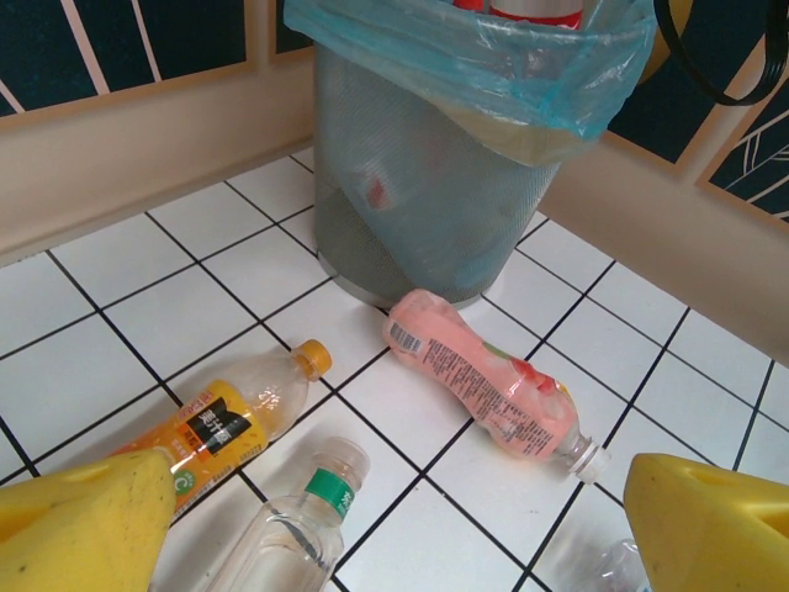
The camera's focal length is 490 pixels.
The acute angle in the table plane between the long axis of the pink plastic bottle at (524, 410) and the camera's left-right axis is 41°.
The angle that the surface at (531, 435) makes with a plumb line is 28°.
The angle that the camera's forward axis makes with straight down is 43°.
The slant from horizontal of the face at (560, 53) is 68°.
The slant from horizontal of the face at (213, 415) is 10°.
